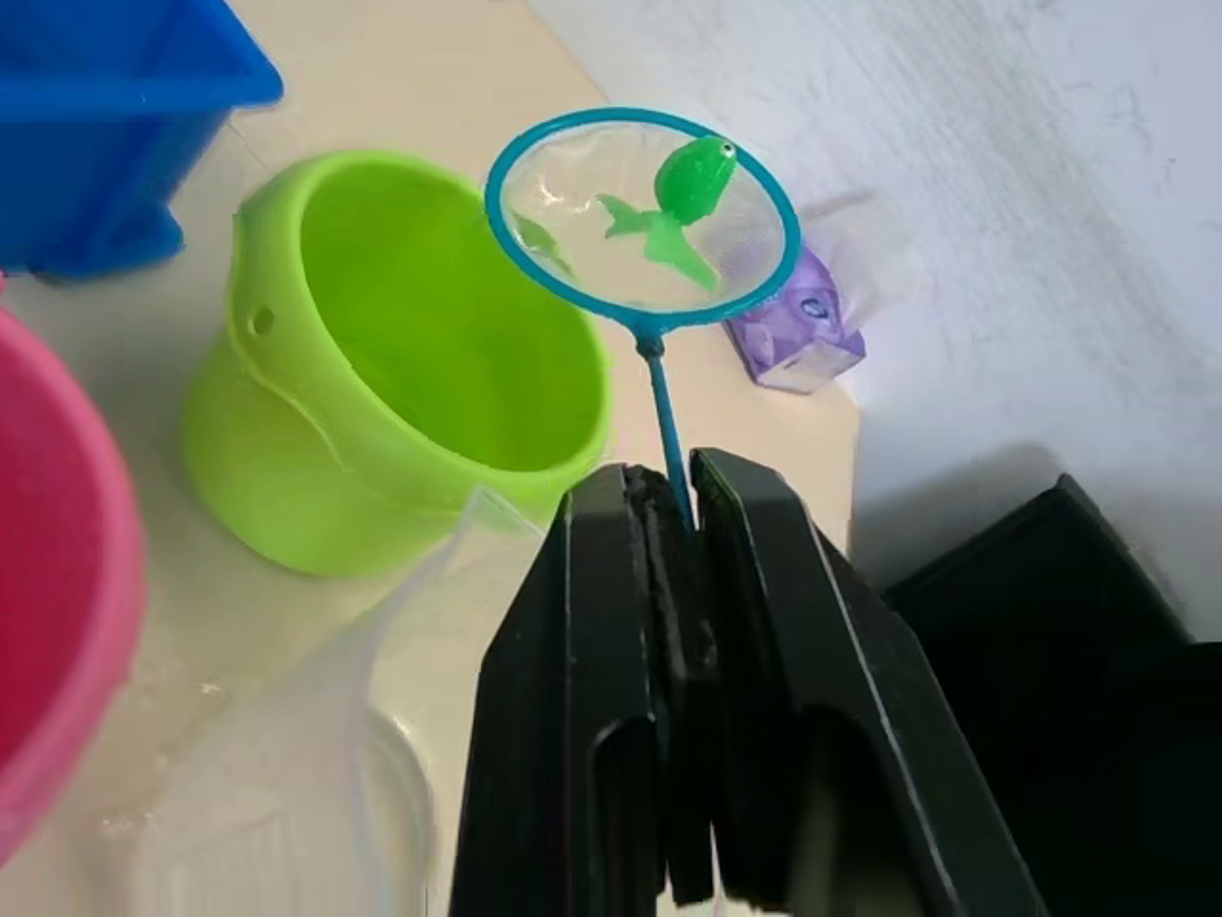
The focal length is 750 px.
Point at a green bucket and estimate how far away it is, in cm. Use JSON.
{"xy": [325, 469], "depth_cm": 19.5}
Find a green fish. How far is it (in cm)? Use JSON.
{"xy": [694, 176], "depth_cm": 18.3}
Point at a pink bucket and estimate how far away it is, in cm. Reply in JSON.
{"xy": [69, 520], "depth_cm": 13.3}
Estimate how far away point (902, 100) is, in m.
0.539
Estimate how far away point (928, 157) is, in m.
0.555
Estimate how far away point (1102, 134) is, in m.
0.512
